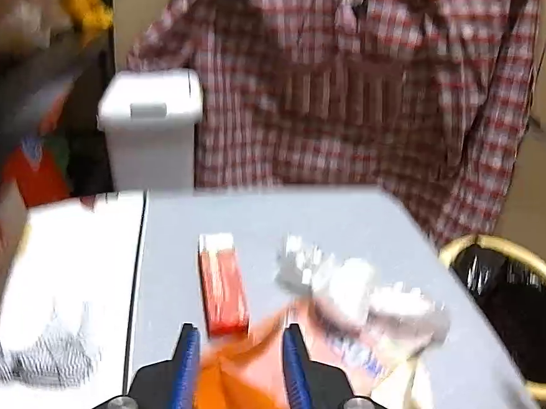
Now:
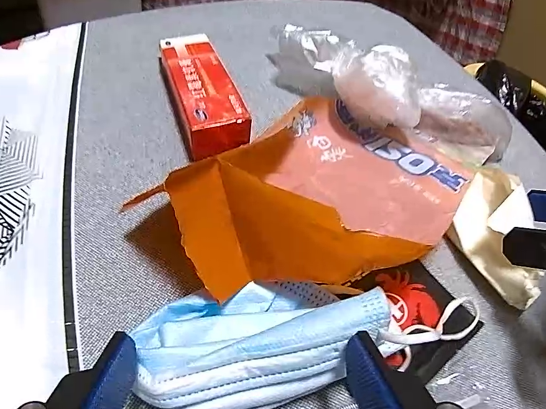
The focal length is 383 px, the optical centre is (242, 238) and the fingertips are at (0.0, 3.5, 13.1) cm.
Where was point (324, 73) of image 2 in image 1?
[306, 285]
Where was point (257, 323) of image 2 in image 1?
out of view
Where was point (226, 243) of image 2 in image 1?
[218, 400]
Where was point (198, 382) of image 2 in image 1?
out of view
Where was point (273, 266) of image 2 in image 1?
out of view
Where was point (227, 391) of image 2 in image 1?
out of view
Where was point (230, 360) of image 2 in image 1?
out of view
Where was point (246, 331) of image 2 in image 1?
out of view
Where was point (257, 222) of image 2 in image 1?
[232, 398]
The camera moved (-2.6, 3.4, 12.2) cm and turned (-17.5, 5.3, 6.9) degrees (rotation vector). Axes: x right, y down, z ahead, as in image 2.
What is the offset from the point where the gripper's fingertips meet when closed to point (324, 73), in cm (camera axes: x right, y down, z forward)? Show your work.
Same point in image 1: (306, 285)
Lens distortion: too large to triangulate
Depth by eye ≈ 21.4 cm
Right of the camera ≈ 5.0 cm
Down from the camera ≈ -10.1 cm
From the fingertips = (right, down, depth) − fingertips = (5.0, -10.1, 21.4) − (0.0, 3.5, 13.1) = (5.0, -13.6, 8.3) cm
Between the fingers? no
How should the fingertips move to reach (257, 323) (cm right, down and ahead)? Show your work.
Same point in image 1: out of view, so can't triangulate
Depth by eye ≈ 13.3 cm
Right of the camera = (x − centre x) × depth / focal length = (257 − 242) × 13.3 / 383 = 0.5 cm
Down from the camera = (y − centre y) × depth / focal length = (323 − 238) × 13.3 / 383 = 3.0 cm
From the fingertips = (right, down, depth) − fingertips = (0.5, 3.0, 13.3) − (0.0, 3.5, 13.1) = (0.5, -0.5, 0.2) cm
Between the fingers? yes
